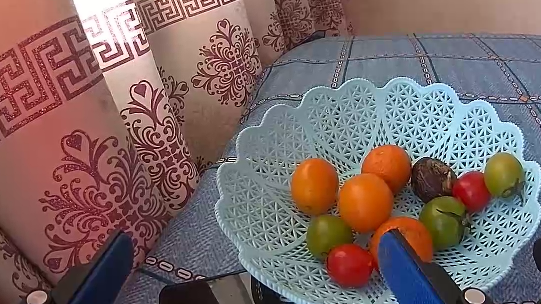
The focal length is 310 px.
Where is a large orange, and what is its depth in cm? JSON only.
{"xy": [366, 197], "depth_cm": 17.2}
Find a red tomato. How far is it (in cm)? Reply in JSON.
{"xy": [349, 265], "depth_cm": 15.1}
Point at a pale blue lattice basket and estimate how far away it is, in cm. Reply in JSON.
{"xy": [338, 125], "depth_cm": 26.6}
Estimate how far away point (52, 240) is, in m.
0.178
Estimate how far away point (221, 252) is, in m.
0.213
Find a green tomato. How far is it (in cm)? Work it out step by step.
Position in the image: (327, 231)
Opposite edges: (307, 245), (345, 222)
Size in the image = sqrt((345 - 307)^2 + (245 - 222)^2) = 44 px
Physical size: about 2.7 cm
Depth = focal length * physical size / size in the image = 310 * 2.7 / 44 = 19.0 cm
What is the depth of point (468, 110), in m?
0.201
